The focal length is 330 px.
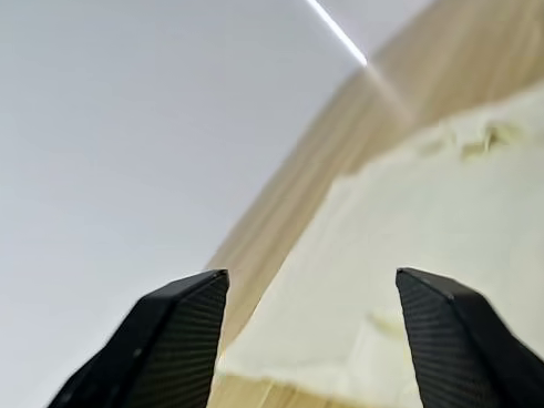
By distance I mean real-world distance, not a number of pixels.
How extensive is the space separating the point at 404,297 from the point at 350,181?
0.36m

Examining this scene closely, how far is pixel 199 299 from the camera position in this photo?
81 mm

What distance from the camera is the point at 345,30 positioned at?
0.90 meters

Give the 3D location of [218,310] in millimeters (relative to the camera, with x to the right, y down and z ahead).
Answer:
(-15, 30, 94)

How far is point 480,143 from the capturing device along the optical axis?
27.8cm

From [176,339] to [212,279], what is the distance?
0.95 inches

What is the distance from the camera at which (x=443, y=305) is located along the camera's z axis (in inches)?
2.62

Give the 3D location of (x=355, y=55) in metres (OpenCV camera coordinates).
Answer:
(0.219, -0.384, 0.901)

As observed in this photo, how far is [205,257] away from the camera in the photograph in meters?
0.69

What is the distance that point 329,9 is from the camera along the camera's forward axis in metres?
0.89

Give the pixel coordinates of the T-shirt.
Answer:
[496, 251]

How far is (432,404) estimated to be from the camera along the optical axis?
0.07 meters

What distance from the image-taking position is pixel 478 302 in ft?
0.21

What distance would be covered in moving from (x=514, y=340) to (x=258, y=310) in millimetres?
357

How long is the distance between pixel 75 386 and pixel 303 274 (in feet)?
1.06
